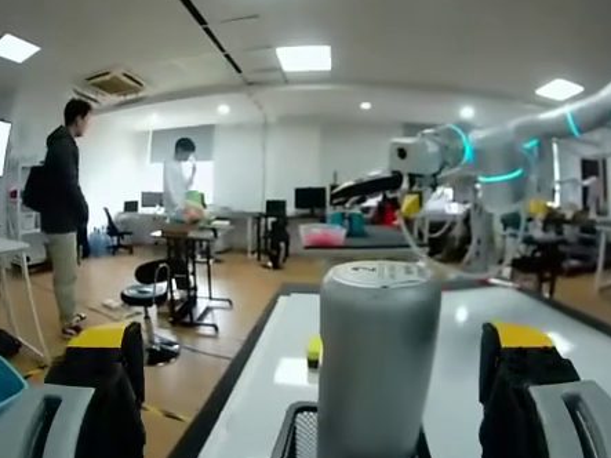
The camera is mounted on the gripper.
(1) Does the spot at pixel x=316, y=113 sit beyond the 400 centimetres mark from the camera? Yes or no?
Solution: yes
(2) Which lies at the greater depth: the probe at pixel x=378, y=371 or the spot at pixel x=115, y=174?
Solution: the spot at pixel x=115, y=174
(3) Find the distance between the spot at pixel x=112, y=18 and the camera. Say it as you would aloud.
Solution: one hundred sixty-six centimetres
(4) depth from camera for the spot at pixel x=193, y=239
Say it as you would aloud.
Solution: one hundred ninety-four centimetres
(5) Could you tell me how far apart the spot at pixel x=115, y=174 and the probe at pixel x=378, y=371 really are? Say it as you would aloud.
Solution: five hundred seventy-six centimetres
(6) Which is farther from the spot the photo was taken from, the spot at pixel x=566, y=236 or the spot at pixel x=182, y=65?
Solution: the spot at pixel x=182, y=65
